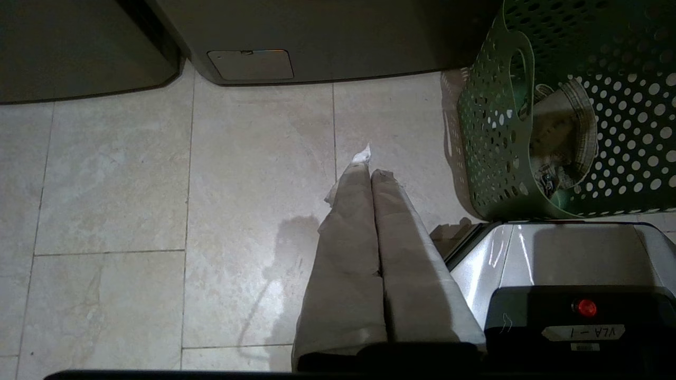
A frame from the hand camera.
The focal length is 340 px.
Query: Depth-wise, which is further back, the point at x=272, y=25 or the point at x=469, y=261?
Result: The point at x=272, y=25.
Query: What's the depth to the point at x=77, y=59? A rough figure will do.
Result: 26 inches.
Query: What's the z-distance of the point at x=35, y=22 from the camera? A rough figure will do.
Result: 22 inches.
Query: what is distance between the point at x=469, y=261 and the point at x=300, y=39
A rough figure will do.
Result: 19 inches.
